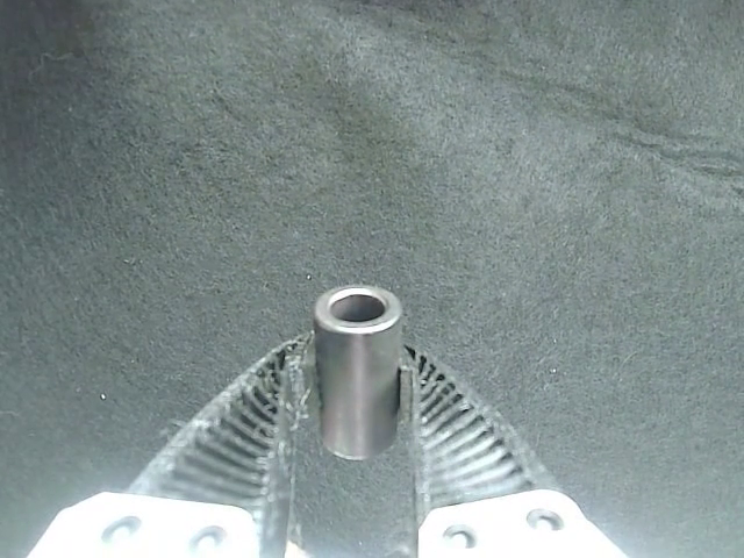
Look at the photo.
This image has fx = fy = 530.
Can you estimate how wide the sleeve actually is (cm)?
1.8 centimeters.
Can u tell how long the sleeve is
Report lengths in cm.
4.1 centimeters.
